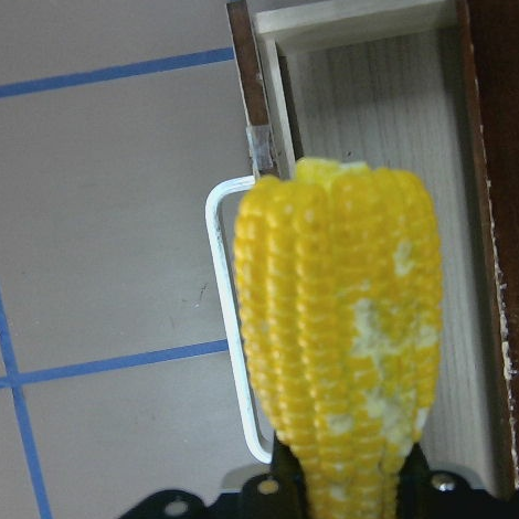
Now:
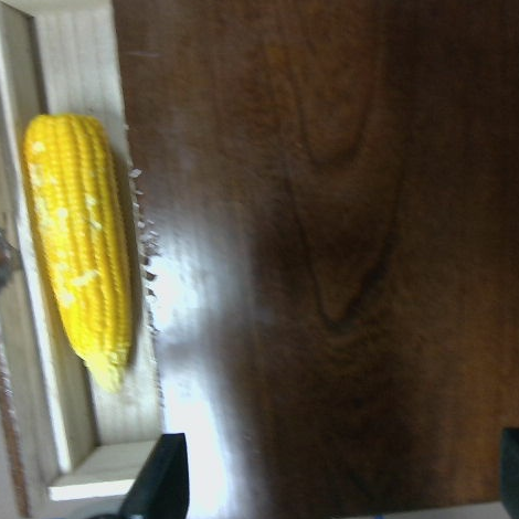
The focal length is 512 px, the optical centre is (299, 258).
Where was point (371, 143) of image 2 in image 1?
out of view
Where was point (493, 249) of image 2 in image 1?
out of view
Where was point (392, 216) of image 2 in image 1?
out of view
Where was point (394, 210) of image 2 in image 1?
out of view
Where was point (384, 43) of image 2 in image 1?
out of view
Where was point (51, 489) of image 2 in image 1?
out of view
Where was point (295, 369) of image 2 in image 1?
out of view
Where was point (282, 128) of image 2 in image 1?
out of view
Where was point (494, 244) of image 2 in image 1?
out of view
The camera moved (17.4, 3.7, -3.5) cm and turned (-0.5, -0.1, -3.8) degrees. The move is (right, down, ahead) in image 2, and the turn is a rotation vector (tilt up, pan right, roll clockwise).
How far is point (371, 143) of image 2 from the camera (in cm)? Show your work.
In image 1: out of view, so can't triangulate
Depth: about 26.7 cm
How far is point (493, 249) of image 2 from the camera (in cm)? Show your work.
In image 1: out of view, so can't triangulate
Depth: about 27.6 cm
